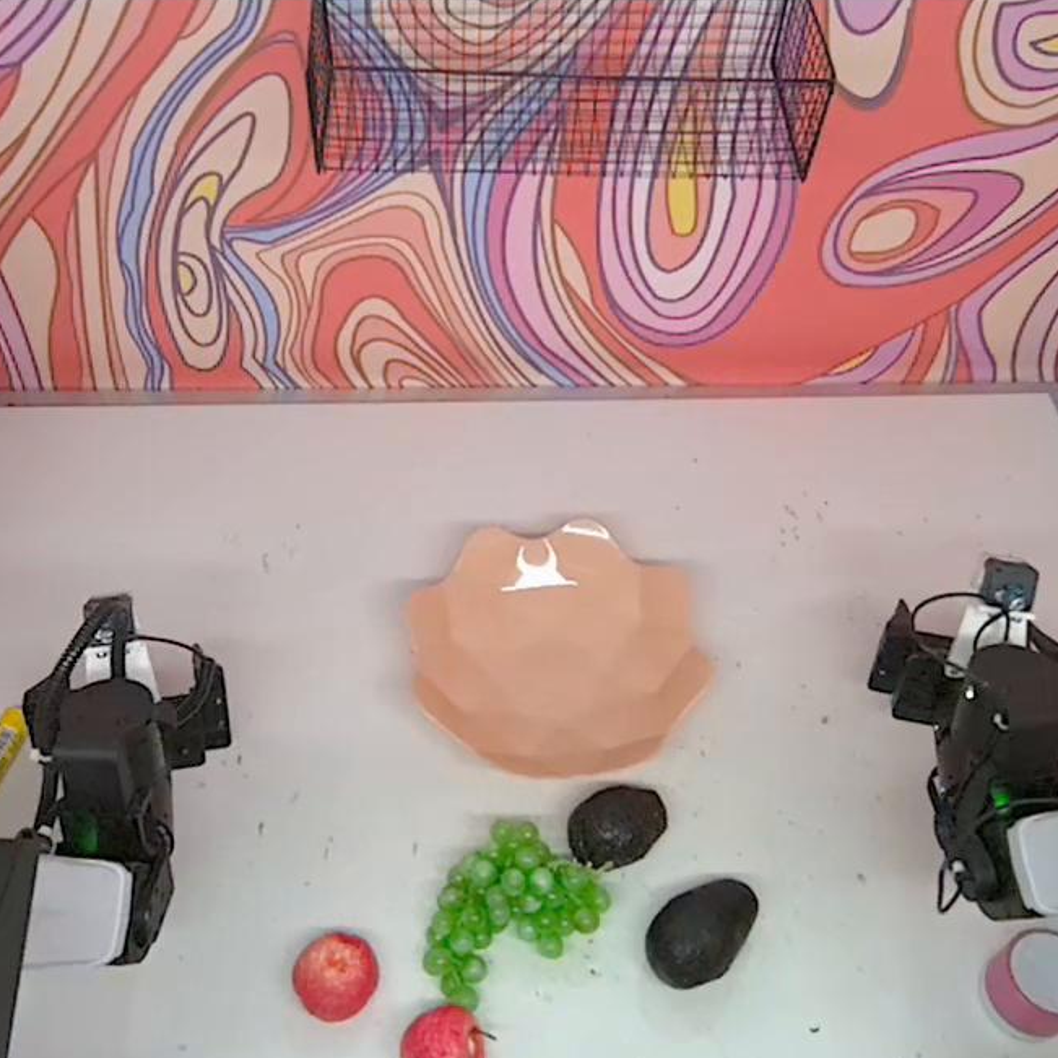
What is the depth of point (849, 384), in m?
1.277
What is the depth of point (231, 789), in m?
0.963
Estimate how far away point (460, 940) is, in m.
0.848
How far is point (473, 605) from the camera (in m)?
1.031
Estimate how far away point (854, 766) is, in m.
0.970
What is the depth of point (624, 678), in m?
1.016
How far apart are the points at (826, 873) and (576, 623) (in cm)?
28.5
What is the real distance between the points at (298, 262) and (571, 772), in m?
0.563
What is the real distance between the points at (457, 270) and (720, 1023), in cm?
70.7
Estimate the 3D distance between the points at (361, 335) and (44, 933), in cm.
75.3
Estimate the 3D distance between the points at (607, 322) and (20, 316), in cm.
59.3
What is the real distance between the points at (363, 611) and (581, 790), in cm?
25.7
